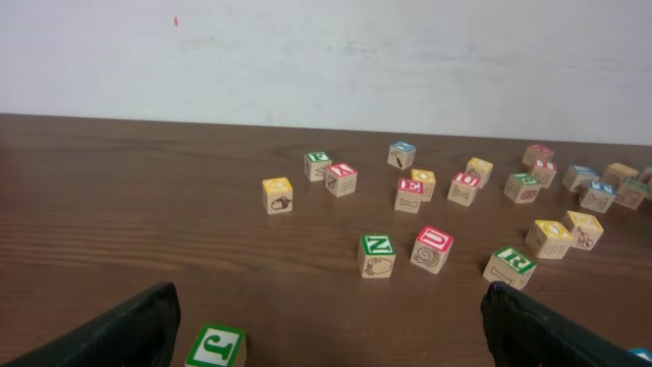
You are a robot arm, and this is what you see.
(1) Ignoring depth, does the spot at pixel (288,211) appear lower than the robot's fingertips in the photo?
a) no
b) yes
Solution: a)
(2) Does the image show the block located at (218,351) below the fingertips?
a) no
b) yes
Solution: b)
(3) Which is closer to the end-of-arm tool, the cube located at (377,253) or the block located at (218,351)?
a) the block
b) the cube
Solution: a)
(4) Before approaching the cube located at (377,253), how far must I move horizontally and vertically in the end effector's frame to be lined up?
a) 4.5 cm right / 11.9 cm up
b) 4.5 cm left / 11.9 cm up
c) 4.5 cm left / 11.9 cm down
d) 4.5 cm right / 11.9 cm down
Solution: d)
